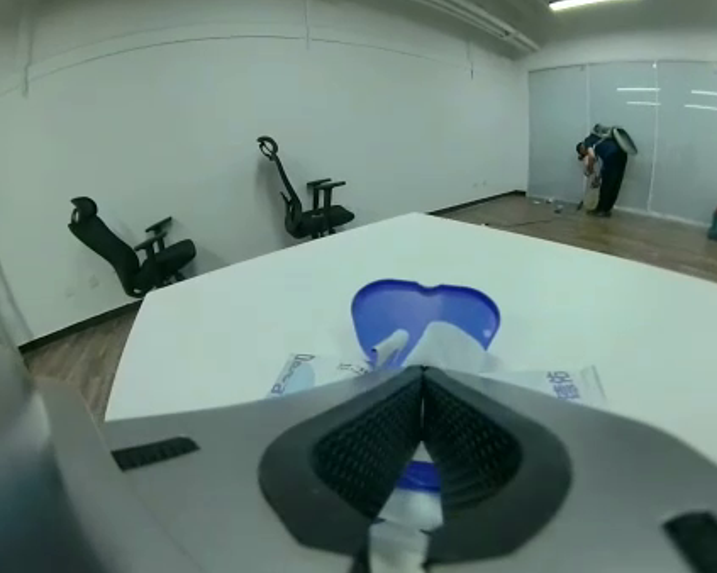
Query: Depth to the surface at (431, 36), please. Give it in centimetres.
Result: 214.9
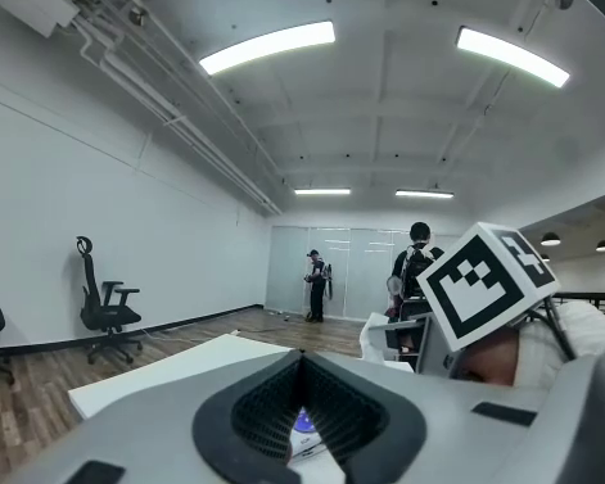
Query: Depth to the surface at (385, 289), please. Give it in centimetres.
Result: 431.3
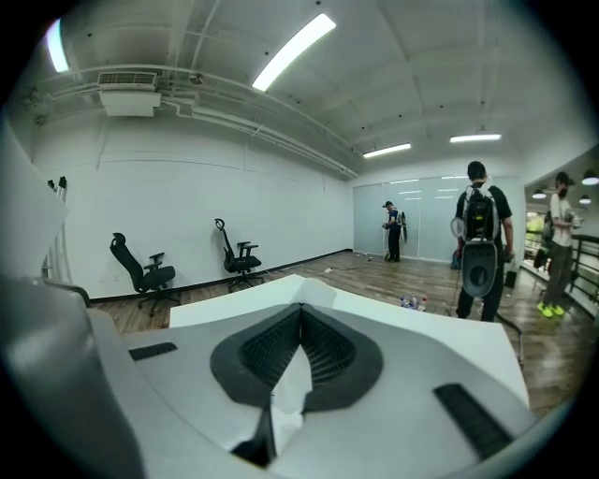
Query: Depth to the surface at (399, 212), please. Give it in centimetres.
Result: 345.4
